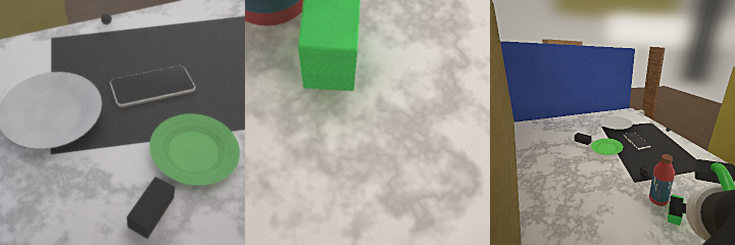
What's the distance to the block at pixel (330, 31) from the camera position?
[1] 25.9 cm
[2] 98.8 cm
[3] 13.2 cm
[4] 50.6 cm
Answer: 1
So how far is the spot at (377, 223) from the block at pixel (330, 31)?
[1] 18.3 cm
[2] 11.7 cm
Answer: 2
Could you check which is nearer to the camera, the spot at (301, 43) or the spot at (416, 37)?
[1] the spot at (301, 43)
[2] the spot at (416, 37)
Answer: 1
For this image, determine the depth of the spot at (346, 207).
[1] 108.3 cm
[2] 54.5 cm
[3] 27.4 cm
[4] 13.8 cm
Answer: 3
i need the depth for the spot at (377, 223)
[1] 55.4 cm
[2] 38.8 cm
[3] 79.0 cm
[4] 27.2 cm
Answer: 4
